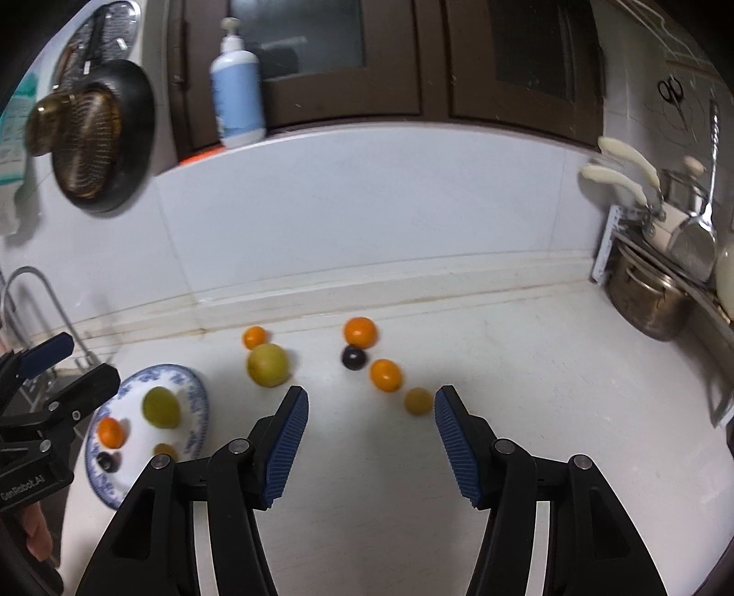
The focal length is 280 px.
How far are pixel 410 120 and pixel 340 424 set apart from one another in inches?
15.55

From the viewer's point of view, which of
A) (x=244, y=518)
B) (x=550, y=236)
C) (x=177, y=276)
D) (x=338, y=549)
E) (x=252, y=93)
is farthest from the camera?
(x=550, y=236)

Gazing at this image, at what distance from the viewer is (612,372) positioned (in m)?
0.270

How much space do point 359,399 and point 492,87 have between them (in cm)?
47.3

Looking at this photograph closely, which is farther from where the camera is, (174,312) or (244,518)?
(174,312)

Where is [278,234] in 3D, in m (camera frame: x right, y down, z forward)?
(-0.120, -0.105, 0.340)

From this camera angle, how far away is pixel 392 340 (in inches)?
13.95

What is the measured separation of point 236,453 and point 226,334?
36.0 centimetres

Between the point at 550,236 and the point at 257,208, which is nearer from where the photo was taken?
the point at 257,208

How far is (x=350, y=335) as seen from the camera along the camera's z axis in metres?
0.330

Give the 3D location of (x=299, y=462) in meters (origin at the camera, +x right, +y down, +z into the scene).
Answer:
(-0.066, 0.136, 0.231)

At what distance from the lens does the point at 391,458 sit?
0.760 ft

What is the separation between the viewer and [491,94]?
30.1 centimetres

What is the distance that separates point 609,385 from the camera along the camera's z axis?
0.841 feet

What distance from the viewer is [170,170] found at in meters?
0.258

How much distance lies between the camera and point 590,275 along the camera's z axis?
436 millimetres

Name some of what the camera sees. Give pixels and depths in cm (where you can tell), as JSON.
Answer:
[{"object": "steel pot", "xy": [651, 298]}, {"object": "plate", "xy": [198, 389], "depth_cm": 28.3}]

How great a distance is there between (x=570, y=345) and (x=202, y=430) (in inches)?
18.23
